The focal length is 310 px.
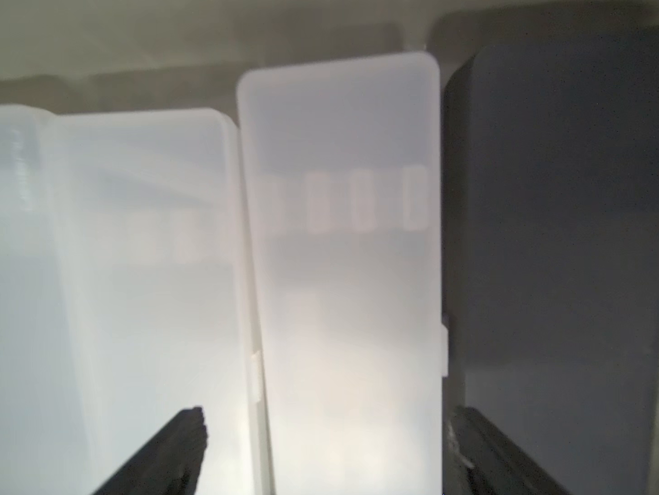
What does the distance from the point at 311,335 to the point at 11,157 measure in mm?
140

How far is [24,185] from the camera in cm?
11.6

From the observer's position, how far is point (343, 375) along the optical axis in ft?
0.456

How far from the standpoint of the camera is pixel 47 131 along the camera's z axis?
11.5cm

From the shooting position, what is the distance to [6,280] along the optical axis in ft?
0.395

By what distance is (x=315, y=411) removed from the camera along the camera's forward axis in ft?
0.463

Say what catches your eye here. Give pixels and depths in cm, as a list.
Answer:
- black case [572, 215]: 11.8 cm

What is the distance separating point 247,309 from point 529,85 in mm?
134

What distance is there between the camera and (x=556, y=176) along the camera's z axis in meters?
0.116

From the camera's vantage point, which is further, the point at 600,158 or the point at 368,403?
the point at 368,403

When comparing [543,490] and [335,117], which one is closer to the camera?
[543,490]

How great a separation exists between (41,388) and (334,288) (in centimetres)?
13.7

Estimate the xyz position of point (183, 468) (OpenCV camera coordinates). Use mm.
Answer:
(-37, 52, 73)

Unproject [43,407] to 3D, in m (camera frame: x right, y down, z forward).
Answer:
(-0.128, 0.066, 0.127)

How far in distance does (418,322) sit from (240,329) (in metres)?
0.079

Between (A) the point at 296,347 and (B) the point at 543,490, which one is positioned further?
(A) the point at 296,347

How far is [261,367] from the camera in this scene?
140 mm

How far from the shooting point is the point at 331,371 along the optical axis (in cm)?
13.9
